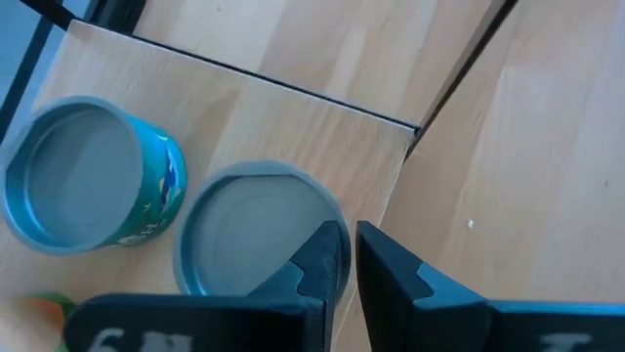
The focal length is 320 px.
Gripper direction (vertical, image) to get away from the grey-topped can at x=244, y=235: up.
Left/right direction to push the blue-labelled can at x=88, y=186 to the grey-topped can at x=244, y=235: right.
